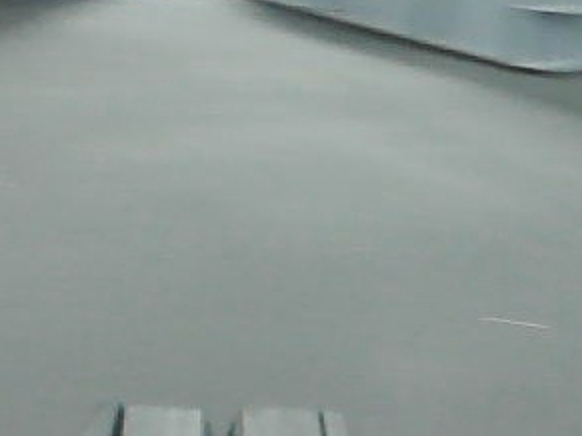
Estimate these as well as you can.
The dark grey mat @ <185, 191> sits 0.640 meters from the camera.
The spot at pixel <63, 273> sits 0.498 meters from the camera.
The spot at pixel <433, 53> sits 1.218 meters from the camera.
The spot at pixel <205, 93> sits 0.910 meters from the camera.
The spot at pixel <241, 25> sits 1.288 meters from the camera.
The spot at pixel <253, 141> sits 0.768 meters from the camera.
